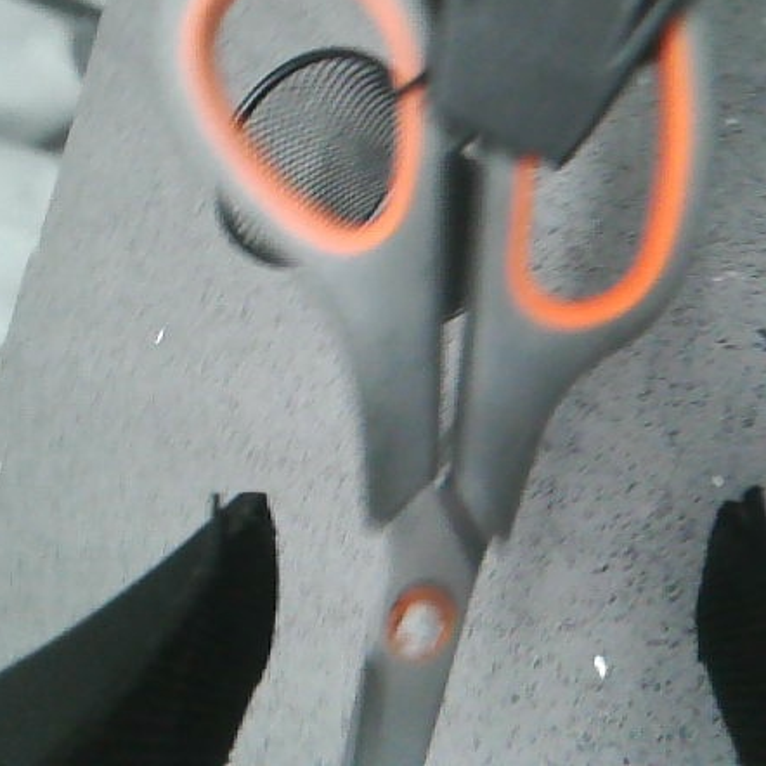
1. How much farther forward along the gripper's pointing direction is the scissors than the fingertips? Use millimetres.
Close to 25 millimetres.
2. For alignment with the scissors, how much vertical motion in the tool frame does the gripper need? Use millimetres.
Go 38 millimetres up.
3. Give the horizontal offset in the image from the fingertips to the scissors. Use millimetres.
17 millimetres to the left or so.
